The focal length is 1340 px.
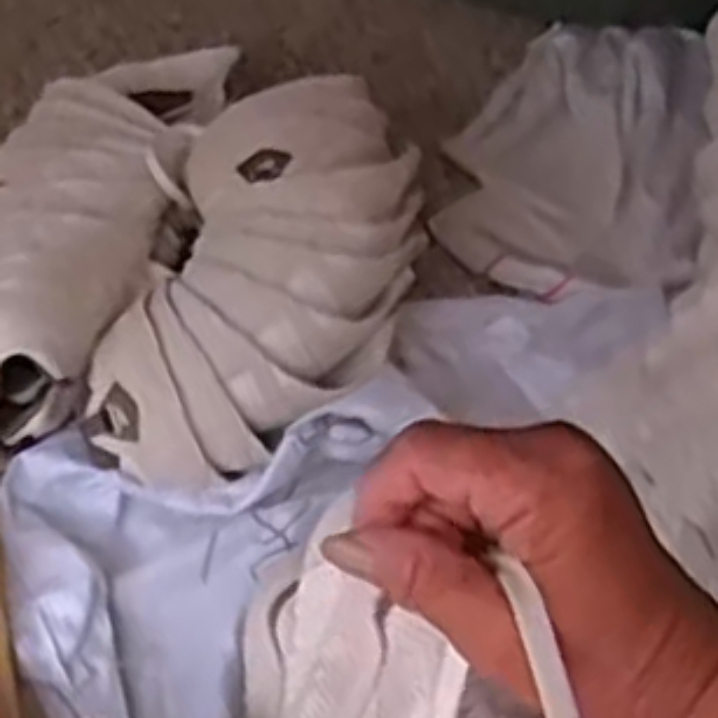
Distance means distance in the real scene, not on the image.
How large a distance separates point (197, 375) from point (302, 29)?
20.59 inches

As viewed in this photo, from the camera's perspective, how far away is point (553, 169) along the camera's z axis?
3.918 ft

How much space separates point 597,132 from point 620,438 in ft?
1.202

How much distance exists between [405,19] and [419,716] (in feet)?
3.319

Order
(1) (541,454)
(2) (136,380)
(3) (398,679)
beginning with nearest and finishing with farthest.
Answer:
(1) (541,454) < (3) (398,679) < (2) (136,380)

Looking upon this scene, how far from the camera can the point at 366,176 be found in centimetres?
98.8

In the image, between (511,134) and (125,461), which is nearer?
(125,461)

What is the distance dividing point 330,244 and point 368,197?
5.5 centimetres

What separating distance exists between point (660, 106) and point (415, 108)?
0.723 feet

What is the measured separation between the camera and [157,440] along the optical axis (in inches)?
36.51

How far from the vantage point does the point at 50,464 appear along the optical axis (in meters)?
0.951

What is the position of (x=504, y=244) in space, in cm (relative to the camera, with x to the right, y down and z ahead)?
(12.2, -9.8, 115.4)

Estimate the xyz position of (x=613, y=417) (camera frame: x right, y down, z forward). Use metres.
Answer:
(0.181, 0.041, 0.982)

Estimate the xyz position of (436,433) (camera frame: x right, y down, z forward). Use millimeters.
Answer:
(21, 20, 371)

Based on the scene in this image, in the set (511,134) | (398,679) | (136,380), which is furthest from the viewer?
(511,134)

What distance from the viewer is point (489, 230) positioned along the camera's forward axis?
45.76 inches

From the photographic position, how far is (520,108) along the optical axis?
123.7 centimetres

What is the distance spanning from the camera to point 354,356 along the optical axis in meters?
0.968

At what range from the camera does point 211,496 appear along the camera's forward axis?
96.5cm

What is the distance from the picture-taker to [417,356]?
3.420ft

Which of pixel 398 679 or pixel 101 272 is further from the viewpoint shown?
pixel 101 272

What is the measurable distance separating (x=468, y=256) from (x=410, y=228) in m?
0.141

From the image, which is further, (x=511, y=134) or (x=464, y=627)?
(x=511, y=134)
